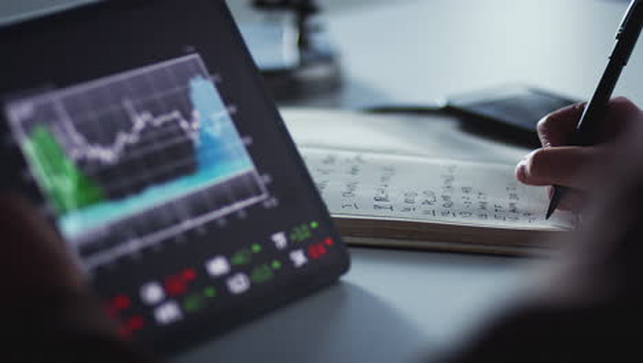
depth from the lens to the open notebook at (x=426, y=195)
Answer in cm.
69.1
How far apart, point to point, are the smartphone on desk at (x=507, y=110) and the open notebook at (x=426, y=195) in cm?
19.4
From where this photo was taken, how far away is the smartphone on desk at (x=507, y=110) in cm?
85.3
